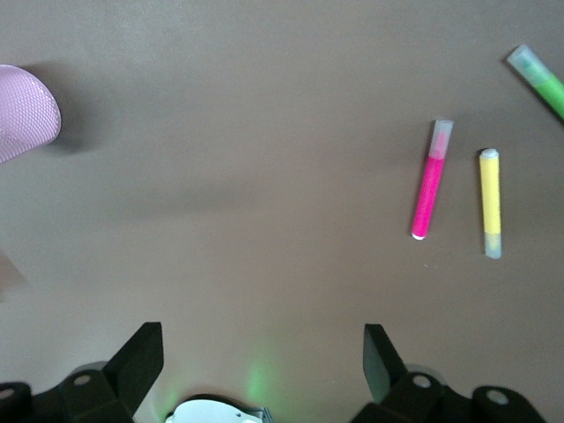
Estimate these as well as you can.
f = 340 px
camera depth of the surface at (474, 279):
41.9 cm
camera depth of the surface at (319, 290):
45.0 cm
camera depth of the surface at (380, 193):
37.1 cm
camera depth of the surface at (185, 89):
33.1 cm
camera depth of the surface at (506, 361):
48.8 cm
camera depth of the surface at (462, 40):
29.0 cm
